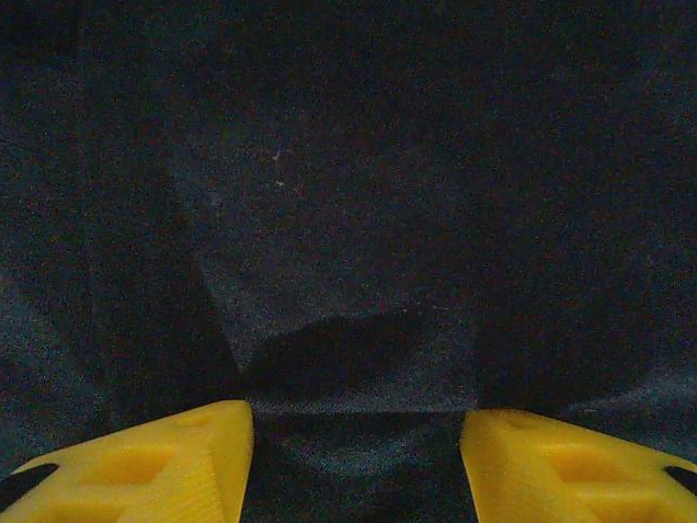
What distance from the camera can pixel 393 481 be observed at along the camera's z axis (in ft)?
0.31

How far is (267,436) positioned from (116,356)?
0.121 feet

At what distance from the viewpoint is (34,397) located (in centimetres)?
9.3

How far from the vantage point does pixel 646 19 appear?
0.07 metres

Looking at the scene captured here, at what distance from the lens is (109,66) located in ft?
0.26

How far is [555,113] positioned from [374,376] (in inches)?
2.49

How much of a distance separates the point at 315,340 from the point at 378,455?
2.9 cm

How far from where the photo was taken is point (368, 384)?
0.09 m

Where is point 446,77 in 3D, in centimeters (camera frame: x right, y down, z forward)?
(1.8, -3.3, 7.8)

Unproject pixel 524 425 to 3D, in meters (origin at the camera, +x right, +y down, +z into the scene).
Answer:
(0.031, 0.029, 0.076)

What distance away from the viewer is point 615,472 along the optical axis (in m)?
0.06

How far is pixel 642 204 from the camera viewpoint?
0.258 ft

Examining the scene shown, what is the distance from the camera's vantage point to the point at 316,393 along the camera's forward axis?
0.307ft

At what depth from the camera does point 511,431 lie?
0.07m

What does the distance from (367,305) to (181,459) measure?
45mm

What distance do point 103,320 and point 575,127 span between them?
0.10 meters

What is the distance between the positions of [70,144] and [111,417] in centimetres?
5.9

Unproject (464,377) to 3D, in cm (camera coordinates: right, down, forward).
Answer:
(2.4, 2.4, 8.8)
